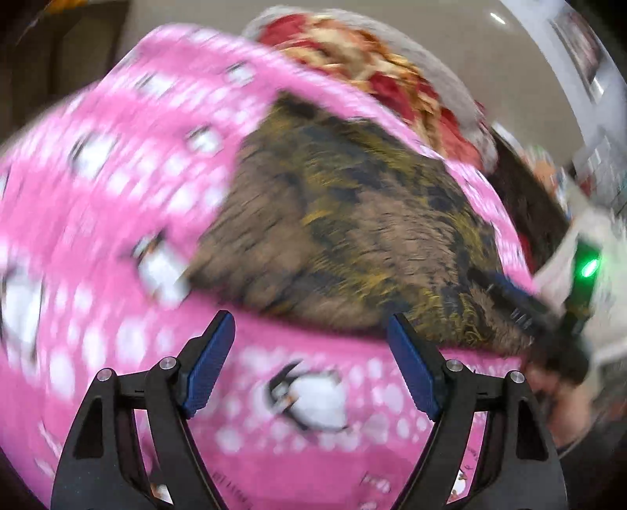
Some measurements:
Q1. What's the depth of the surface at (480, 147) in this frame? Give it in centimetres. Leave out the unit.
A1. 89.4

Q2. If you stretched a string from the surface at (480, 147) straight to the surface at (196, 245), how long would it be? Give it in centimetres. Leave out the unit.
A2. 130.4

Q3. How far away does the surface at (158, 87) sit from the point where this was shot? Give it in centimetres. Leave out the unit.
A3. 19.9

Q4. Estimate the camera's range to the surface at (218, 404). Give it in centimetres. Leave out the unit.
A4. 10.7

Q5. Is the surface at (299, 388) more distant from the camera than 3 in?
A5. yes

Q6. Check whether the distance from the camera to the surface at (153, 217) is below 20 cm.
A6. yes

